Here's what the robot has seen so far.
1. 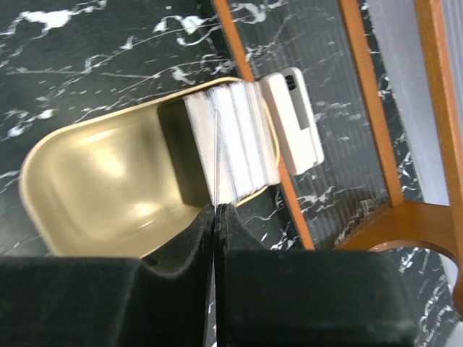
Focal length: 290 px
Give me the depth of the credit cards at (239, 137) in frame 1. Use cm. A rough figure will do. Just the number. 22
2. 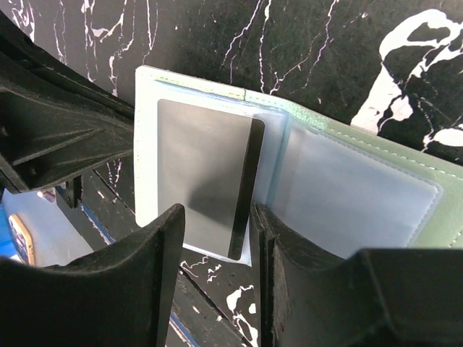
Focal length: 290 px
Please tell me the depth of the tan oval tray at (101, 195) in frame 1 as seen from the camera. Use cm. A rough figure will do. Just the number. 22
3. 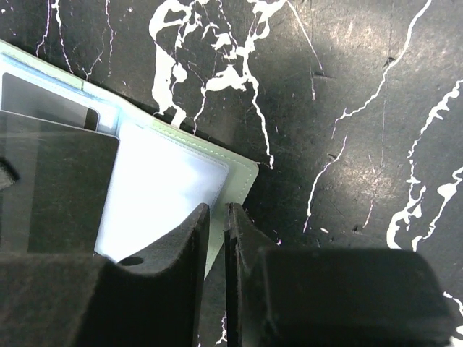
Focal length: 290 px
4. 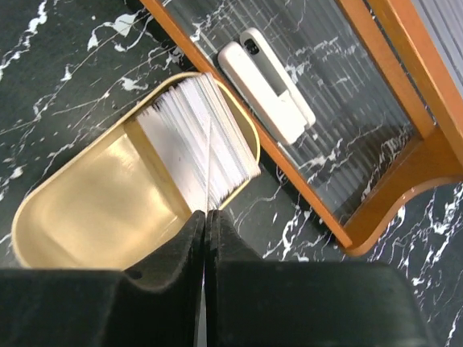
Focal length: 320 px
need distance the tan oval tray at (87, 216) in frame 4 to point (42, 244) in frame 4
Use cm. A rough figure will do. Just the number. 4
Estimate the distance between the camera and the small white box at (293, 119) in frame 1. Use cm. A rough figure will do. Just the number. 28
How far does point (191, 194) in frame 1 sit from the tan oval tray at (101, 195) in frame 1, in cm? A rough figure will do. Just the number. 7
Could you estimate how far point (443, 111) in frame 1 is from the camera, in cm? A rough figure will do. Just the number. 18
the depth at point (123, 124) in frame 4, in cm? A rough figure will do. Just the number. 25
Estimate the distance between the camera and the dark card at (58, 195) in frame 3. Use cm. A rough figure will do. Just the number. 15
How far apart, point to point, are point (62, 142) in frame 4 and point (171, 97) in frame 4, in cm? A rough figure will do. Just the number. 10
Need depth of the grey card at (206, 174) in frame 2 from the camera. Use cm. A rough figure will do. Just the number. 15
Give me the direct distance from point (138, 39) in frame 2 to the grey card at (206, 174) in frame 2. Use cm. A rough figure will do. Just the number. 10
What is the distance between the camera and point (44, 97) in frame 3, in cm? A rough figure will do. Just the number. 15
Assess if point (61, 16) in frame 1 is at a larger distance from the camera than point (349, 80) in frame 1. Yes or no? No
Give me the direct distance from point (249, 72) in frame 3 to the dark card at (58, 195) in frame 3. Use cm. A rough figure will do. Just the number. 12
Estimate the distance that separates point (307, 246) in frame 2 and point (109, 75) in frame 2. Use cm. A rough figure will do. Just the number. 19
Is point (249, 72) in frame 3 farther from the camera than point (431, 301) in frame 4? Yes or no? No
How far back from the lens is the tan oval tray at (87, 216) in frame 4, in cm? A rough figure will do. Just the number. 25
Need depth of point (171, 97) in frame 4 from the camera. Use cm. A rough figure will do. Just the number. 22
